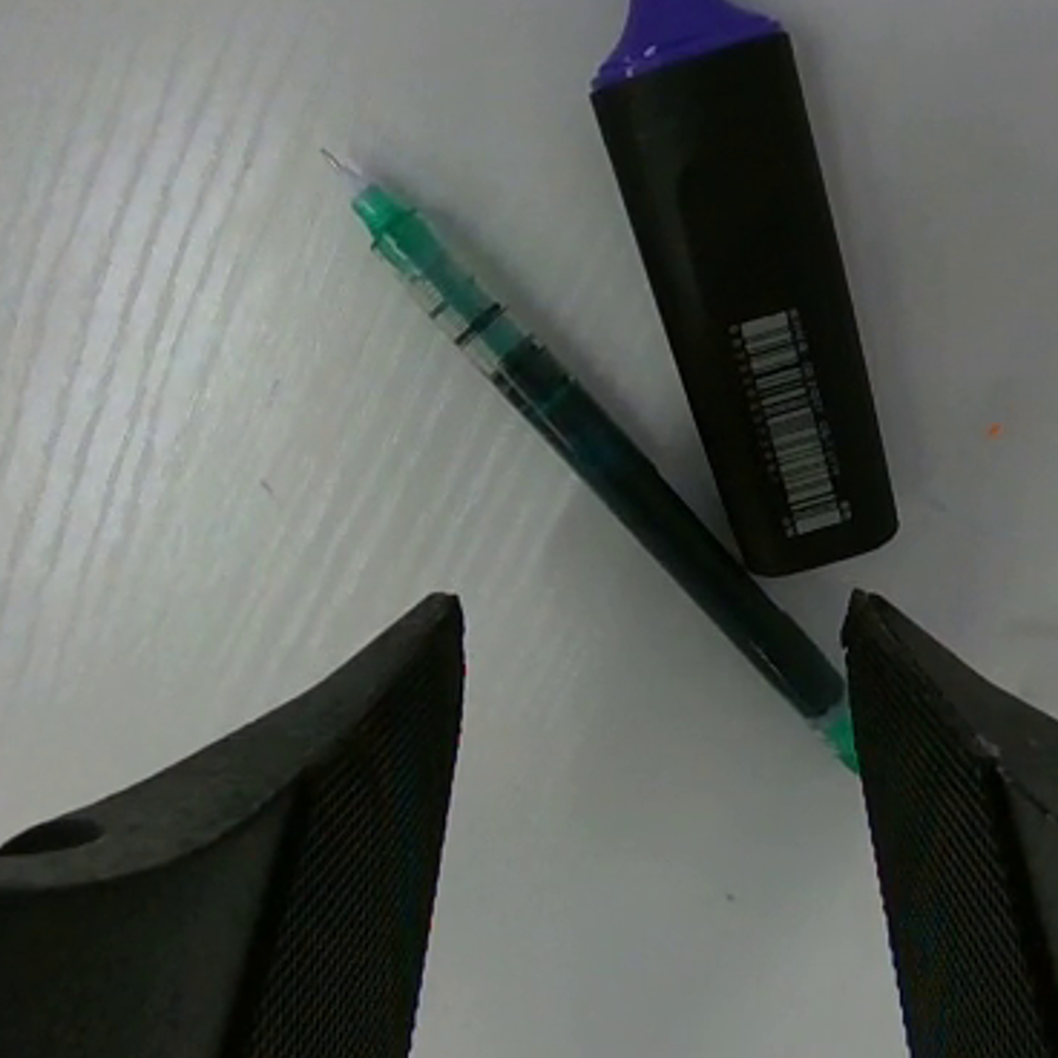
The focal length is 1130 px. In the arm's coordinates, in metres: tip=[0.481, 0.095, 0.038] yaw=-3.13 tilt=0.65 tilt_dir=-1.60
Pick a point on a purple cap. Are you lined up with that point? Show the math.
Purple cap: pixel (679, 21)
Where the gripper would land if lowered vertically: (646, 567)
Gap right in the picture ≈ 0.005 m
Gap up in the picture ≈ 0.078 m
Picture right, in the arm's axes = (cos(yaw), sin(yaw)) = (cos(-3.13), sin(-3.13)) = (-1.000, -0.012)
Picture up, in the arm's axes = (-sin(yaw), cos(yaw)) = (0.012, -1.000)
Move = gap right × picture right + gap up × picture up = 0.005 × (-1.000, -0.012) + 0.078 × (0.012, -1.000) = (-0.004, -0.078) m
New position = tip + move = (0.481, 0.095) + (-0.004, -0.078) = (0.477, 0.017) m
Distance to move = √((-0.004)² + (-0.078)²) = 0.078 m
Lined up (within 0.02 m)? 0.078 ≥ 0.02, so no
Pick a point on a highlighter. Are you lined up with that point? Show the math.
Highlighter: pixel (700, 96)
Where the gripper would land if lowered vertically: (646, 567)
Gap right in the picture ≈ 0.008 m
Gap up in the picture ≈ 0.069 m
Picture right, in the arm's axes = (cos(yaw), sin(yaw)) = (cos(-3.13), sin(-3.13)) = (-1.000, -0.012)
Picture up, in the arm's axes = (-sin(yaw), cos(yaw)) = (0.012, -1.000)
Move = gap right × picture right + gap up × picture up = 0.008 × (-1.000, -0.012) + 0.069 × (0.012, -1.000) = (-0.007, -0.069) m
New position = tip + move = (0.481, 0.095) + (-0.007, -0.069) = (0.474, 0.026) m
Distance to move = √((-0.007)² + (-0.069)²) = 0.069 m
Lined up (within 0.02 m)? 0.069 ≥ 0.02, so no
